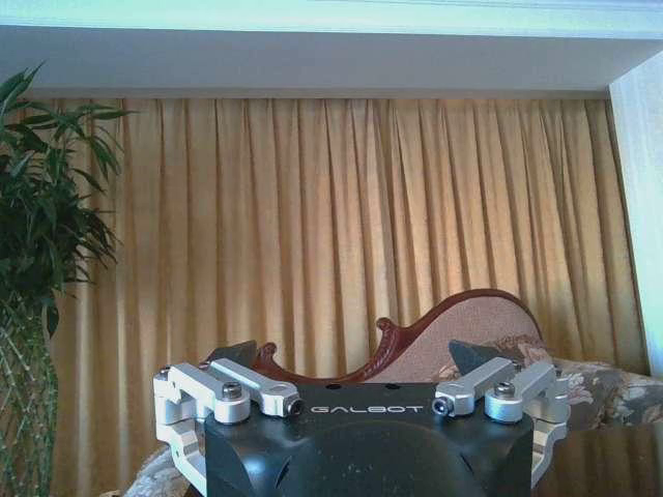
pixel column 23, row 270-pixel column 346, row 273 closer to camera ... pixel column 23, row 270
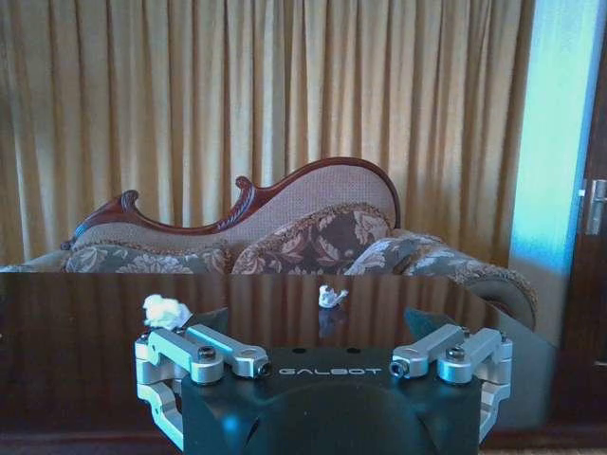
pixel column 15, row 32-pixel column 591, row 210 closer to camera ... pixel column 591, row 210
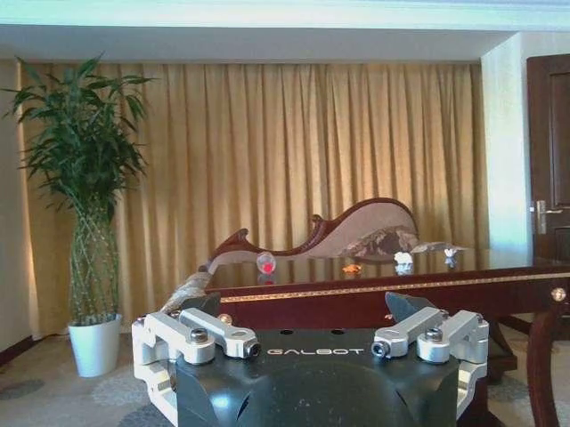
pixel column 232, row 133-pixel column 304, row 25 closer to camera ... pixel column 304, row 25
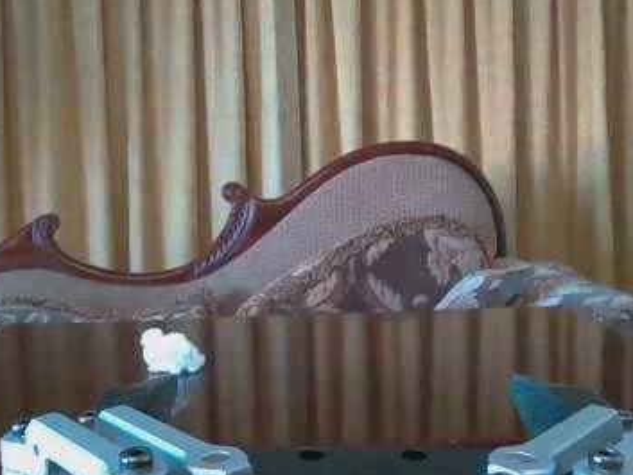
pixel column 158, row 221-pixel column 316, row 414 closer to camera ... pixel column 316, row 414
